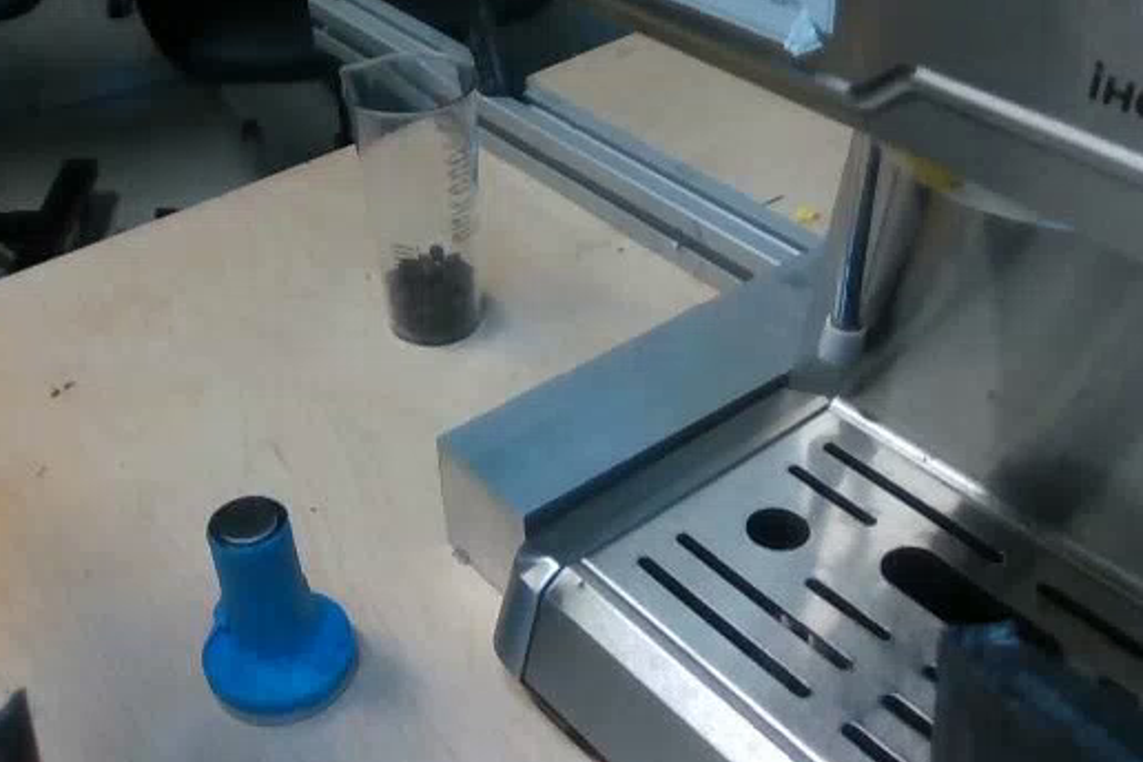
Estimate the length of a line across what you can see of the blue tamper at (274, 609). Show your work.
Real size ≈ 4.4 cm
Endpoints: (215, 609), (342, 609)
Size in pixels = 342 - 215 = 127 px
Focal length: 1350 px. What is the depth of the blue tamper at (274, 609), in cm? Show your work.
Depth = focal length × real size / size in pixels = 1350 × 4.4 / 127 = 46.8 cm
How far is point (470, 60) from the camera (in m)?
0.718
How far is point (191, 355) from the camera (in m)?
0.598
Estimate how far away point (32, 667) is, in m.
0.469
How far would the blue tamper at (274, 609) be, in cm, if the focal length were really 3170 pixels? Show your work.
Depth = focal length × real size / size in pixels = 3170 × 4.4 / 127 = 109.8 cm
